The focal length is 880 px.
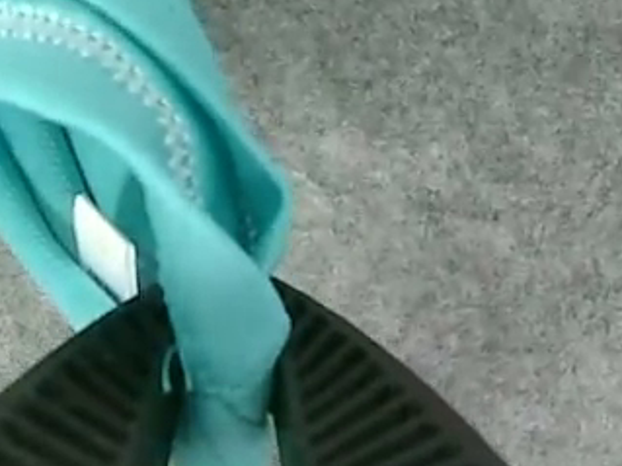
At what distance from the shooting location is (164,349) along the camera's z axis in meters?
0.12

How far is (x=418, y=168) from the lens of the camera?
0.779 feet

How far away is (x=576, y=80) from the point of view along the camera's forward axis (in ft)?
0.77

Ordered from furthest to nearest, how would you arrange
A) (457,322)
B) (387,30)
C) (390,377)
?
(457,322)
(387,30)
(390,377)

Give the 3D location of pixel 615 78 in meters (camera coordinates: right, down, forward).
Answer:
(0.082, -0.042, 0.237)

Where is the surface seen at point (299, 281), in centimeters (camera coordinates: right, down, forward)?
(-0.3, 1.3, 24.3)

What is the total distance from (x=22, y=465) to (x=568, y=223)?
189mm

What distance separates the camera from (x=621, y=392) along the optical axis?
27.0 cm

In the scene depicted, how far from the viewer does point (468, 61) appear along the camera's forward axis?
23.0 centimetres

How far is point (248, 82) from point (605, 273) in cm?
11.7

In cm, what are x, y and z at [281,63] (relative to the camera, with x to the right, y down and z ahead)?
(-0.7, -4.4, 22.3)

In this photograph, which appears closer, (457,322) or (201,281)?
(201,281)

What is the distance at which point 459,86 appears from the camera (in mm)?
232

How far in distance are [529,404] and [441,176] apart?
0.08 metres

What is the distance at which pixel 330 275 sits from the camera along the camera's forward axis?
9.61 inches

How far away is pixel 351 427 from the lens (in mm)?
102

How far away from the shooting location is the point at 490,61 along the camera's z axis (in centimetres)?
23.0

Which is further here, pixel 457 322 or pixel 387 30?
pixel 457 322

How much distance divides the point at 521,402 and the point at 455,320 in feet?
0.11

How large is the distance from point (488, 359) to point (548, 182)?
5.5 cm

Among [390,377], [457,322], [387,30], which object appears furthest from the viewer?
[457,322]

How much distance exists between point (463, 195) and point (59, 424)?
0.16 meters

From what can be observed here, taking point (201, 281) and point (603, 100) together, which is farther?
point (603, 100)
